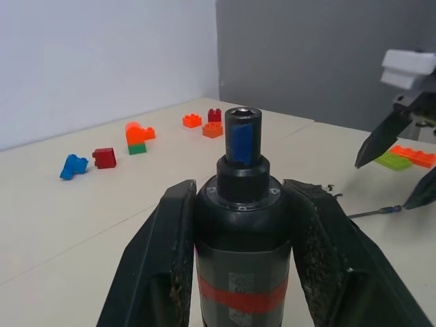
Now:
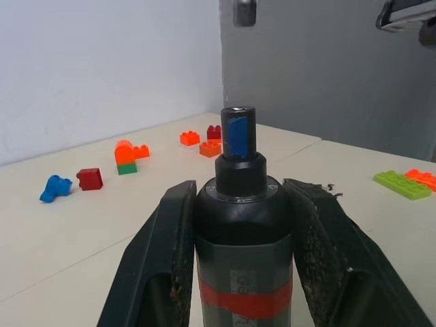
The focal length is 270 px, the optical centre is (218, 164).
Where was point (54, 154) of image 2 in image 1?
[61, 137]
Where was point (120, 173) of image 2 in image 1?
[130, 153]
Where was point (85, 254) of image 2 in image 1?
[113, 221]
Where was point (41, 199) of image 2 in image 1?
[61, 176]
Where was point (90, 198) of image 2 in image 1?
[106, 176]
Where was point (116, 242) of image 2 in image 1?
[140, 211]
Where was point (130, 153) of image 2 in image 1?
[140, 134]
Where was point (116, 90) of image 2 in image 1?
[119, 75]
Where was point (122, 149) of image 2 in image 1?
[133, 130]
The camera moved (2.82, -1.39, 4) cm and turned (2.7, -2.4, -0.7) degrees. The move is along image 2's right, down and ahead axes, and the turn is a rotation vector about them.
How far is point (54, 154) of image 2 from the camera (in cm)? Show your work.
Same point in image 1: (61, 137)
Lens distortion: small
With the camera's turn undone = (61, 137) rotated by (-2.7, 2.4, 0.7) degrees = (77, 148)
Parallax in x = 77 - 54 = 23 px
Pixels from centre = 77 - 218 = -141 px
Depth = (focal length * move right - pixels from centre * move ahead) / parallax = (270 * 2.82 - (-141) * 4) / 23 = (761.4 - (-564)) / 23 = 1325.4 / 23 = 57.6 cm
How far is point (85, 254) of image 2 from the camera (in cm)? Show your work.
Same point in image 1: (113, 221)
Lens distortion: small
With the camera's turn undone = (113, 221) rotated by (-2.7, 2.4, 0.7) degrees = (124, 232)
Parallax in x = 124 - 85 = 39 px
Pixels from centre = 124 - 218 = -94 px
Depth = (focal length * move right - pixels from centre * move ahead) / parallax = (270 * 2.82 - (-94) * 4) / 39 = (761.4 - (-376)) / 39 = 1137.4 / 39 = 29.2 cm
